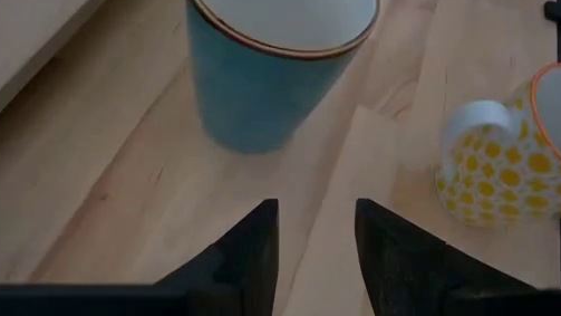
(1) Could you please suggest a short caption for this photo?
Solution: Gripper near a blue cup and a patterned mug
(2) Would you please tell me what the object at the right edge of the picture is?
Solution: A white mug with yellow spots
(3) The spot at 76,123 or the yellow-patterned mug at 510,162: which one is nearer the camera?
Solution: The yellow-patterned mug at 510,162
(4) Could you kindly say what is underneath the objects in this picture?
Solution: A light wooden surface
